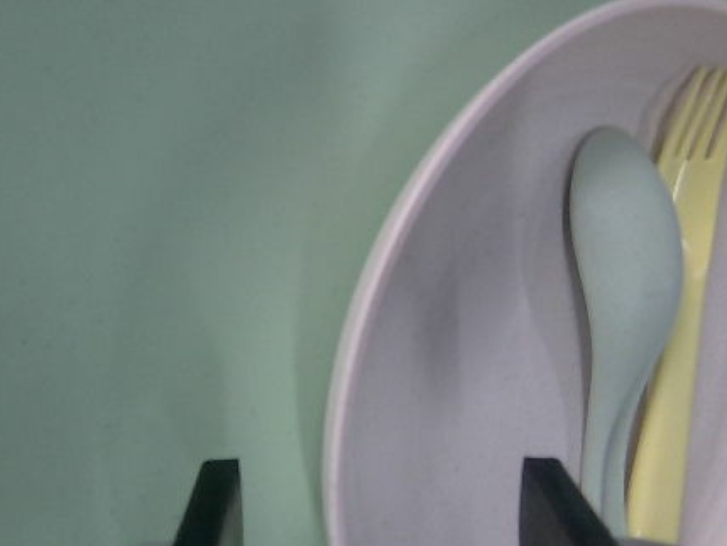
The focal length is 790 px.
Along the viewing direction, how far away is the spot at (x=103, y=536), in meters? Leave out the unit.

0.145

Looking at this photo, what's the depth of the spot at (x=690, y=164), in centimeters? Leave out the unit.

21.4

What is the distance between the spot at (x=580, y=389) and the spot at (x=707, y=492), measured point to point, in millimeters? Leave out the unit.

78

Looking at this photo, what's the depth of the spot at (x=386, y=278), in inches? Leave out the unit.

6.5

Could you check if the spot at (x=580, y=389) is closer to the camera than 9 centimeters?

nope

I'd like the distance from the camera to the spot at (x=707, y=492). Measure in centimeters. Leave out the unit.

25.5

